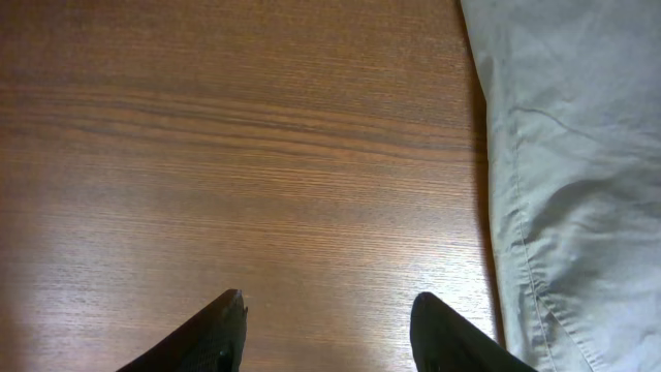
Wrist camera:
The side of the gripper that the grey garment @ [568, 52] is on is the right.
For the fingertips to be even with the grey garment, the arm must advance two hundred ten millimetres.
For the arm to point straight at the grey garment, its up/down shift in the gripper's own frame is fifty-eight millimetres up.
